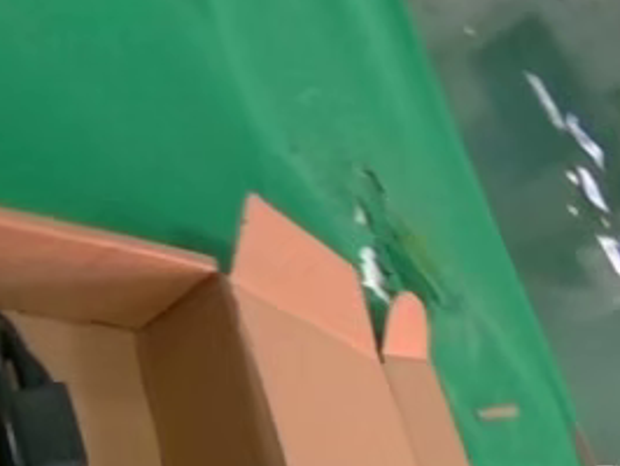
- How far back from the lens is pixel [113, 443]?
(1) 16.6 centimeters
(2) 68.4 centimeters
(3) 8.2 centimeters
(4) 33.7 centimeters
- 4
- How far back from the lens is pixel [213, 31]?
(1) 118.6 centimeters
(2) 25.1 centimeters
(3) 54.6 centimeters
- 3
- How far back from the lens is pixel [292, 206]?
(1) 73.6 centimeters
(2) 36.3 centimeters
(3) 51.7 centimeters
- 3
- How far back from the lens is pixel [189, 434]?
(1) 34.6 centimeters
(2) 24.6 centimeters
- 1
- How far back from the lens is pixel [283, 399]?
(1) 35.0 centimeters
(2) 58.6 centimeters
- 1
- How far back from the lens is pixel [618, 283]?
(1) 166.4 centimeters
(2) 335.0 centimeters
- 2
